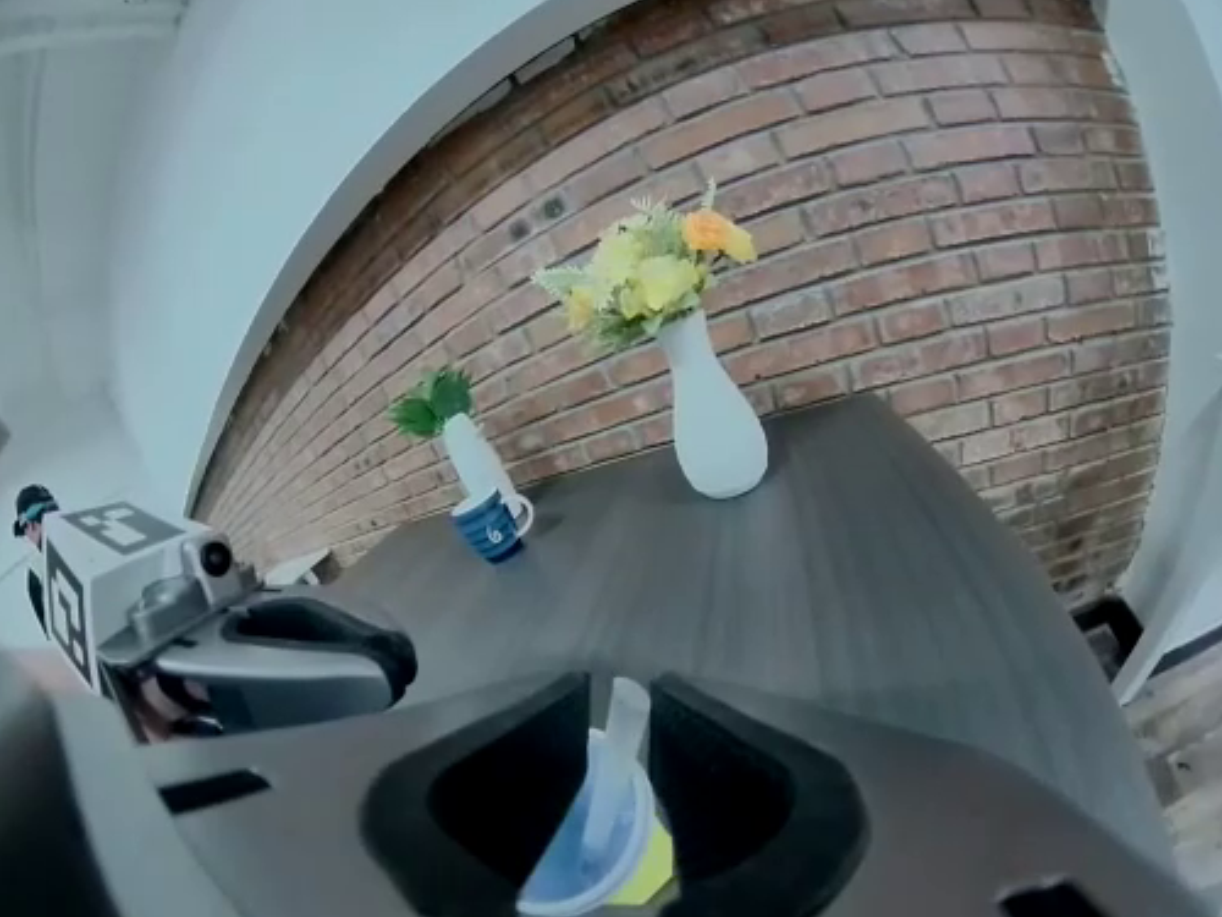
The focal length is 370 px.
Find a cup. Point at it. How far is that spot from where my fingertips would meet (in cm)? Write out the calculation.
Where the fingertips would meet: pixel (590, 669), depth ~ 10.7 cm
Cup: pixel (485, 519), depth ~ 49.0 cm
Ahead = object depth - fingertip depth = 49.0 - 10.7 = 38.3 cm
Right of the fingertips ~ -17.0 cm
Down from the fingertips ~ -2.1 cm
Distance = sqrt(ahead**2 + right**2 + down**2) = sqrt(38.3**2 + (-17.0)**2 + (-2.1)**2) = 42.0 cm
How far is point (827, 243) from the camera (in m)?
0.423
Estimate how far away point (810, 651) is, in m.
0.213
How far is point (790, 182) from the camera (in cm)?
39.5
